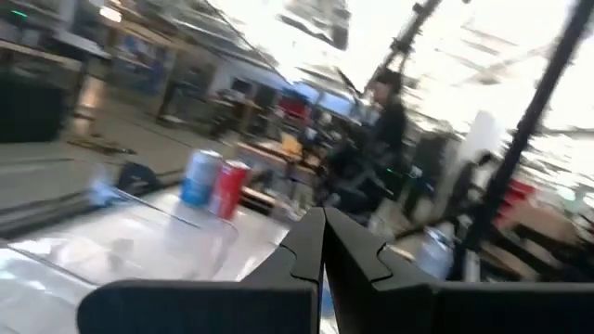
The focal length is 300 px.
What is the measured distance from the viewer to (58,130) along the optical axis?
3.28m

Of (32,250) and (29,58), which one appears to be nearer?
(32,250)

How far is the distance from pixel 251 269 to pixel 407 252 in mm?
524

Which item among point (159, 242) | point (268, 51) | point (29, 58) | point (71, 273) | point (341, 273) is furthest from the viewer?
point (268, 51)

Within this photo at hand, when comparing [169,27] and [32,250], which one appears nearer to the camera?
[32,250]

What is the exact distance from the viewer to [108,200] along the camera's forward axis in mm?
536

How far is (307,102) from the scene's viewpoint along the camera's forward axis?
4.36 m

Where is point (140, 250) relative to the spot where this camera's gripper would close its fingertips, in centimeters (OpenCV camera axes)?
(-24.9, 10.2, 33.9)

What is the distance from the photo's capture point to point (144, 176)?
2.241 ft

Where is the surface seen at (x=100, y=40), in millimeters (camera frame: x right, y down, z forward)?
(-2637, -1715, 3944)

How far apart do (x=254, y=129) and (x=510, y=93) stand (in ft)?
11.09

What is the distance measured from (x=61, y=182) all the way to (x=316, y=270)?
10.030ft

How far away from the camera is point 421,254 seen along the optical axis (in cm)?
62.6

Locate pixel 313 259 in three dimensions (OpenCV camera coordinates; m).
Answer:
(0.003, 0.020, 0.067)

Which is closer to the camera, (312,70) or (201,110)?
(312,70)

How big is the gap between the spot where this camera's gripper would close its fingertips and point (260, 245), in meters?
0.52

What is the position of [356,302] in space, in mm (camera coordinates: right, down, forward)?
(13, 30, 66)

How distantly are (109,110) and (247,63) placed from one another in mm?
2129

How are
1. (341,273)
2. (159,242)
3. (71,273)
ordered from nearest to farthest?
1. (341,273)
2. (71,273)
3. (159,242)

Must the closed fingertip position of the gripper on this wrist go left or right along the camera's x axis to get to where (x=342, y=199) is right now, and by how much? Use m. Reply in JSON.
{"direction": "right", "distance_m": 0.076}

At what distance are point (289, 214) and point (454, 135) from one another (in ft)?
11.02

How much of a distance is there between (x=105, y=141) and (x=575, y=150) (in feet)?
18.46

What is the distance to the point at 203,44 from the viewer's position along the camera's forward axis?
4612 millimetres

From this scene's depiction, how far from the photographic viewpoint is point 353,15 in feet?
13.00

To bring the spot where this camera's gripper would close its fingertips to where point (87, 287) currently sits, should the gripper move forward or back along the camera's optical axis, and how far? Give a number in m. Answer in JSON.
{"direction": "forward", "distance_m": 0.236}

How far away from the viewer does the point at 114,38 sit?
4113mm

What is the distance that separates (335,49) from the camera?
4128 millimetres
